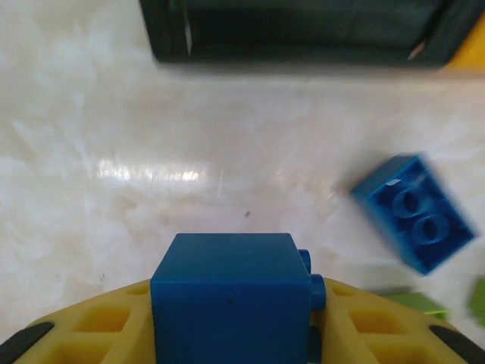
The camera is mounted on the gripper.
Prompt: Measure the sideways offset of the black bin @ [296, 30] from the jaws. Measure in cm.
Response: The lateral offset of the black bin @ [296, 30] from the gripper fingertips is 2.1 centimetres to the right.

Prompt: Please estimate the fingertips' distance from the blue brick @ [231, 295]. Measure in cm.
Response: Measured at the fingertips, my distance to the blue brick @ [231, 295] is 2.5 centimetres.

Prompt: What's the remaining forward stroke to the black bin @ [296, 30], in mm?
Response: The forward distance from the fingertips along the gripper's axis to the black bin @ [296, 30] is 56 millimetres.

